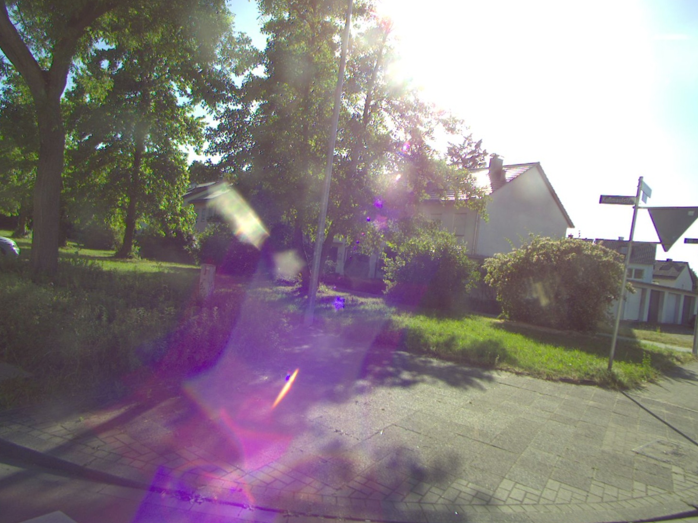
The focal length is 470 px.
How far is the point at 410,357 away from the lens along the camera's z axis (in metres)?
8.19

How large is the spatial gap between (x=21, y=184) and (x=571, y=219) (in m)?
39.7

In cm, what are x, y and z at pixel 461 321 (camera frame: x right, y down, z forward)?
(323, 167, 1354)

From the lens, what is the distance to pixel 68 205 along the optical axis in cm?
2611

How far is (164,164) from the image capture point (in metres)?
24.6

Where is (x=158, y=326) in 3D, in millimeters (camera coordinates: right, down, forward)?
(-2183, 715, 5372)

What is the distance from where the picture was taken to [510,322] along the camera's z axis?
1576 cm

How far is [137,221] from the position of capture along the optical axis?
24.4m

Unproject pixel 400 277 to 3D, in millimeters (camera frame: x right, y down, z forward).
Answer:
(2026, 584, 18468)

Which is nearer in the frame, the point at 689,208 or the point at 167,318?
the point at 167,318

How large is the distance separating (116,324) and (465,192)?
13.7 metres

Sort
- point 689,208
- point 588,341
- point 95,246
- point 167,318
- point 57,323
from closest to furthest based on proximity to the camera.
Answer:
point 57,323 → point 167,318 → point 689,208 → point 588,341 → point 95,246

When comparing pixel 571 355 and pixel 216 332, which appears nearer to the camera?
pixel 216 332

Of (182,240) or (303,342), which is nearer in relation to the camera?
(303,342)

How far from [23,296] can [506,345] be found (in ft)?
27.9

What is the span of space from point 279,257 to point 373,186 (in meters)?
9.20

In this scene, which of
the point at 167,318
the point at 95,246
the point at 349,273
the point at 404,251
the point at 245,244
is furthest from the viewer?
the point at 95,246

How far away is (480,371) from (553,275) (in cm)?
811

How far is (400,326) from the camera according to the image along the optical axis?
10.4 metres

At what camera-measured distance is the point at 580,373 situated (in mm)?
7964

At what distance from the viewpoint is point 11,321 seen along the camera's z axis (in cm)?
535

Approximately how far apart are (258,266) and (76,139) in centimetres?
1283

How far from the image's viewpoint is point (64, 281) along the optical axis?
28.9 ft
